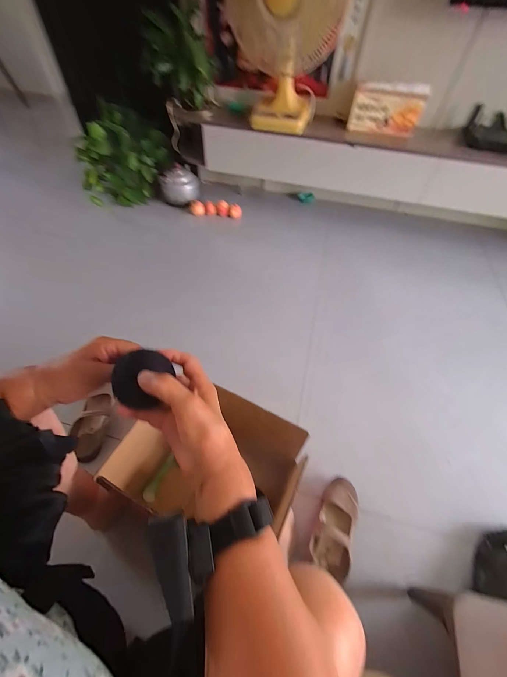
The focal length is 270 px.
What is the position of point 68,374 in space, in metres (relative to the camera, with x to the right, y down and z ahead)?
(-0.213, 0.041, 0.313)

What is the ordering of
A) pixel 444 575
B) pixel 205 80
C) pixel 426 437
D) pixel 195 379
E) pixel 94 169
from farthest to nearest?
pixel 94 169 → pixel 205 80 → pixel 426 437 → pixel 444 575 → pixel 195 379

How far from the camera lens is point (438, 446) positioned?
83.6 centimetres

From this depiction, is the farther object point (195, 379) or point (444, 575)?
point (444, 575)

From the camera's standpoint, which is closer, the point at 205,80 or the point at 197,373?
the point at 197,373

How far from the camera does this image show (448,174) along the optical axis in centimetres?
112.1

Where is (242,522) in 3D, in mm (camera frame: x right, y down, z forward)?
(-10, 157, 233)

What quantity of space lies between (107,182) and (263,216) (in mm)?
864

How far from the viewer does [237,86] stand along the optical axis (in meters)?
1.254

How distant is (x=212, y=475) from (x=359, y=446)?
0.762 meters

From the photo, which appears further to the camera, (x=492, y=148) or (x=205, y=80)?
(x=492, y=148)

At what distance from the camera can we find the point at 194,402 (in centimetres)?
25.8

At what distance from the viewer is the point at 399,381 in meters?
0.939

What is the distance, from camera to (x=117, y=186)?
1.475 m

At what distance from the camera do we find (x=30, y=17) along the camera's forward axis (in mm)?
1645

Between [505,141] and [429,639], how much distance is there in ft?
5.510

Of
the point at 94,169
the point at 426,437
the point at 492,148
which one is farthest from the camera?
the point at 94,169

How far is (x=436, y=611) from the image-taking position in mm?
508

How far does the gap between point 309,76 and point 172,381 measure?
144.8cm

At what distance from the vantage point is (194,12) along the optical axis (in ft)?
3.097

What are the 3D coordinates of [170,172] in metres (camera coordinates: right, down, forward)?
(-0.419, -0.837, 1.375)

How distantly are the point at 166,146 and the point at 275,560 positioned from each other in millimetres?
1669

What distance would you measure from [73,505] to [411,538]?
0.778 metres
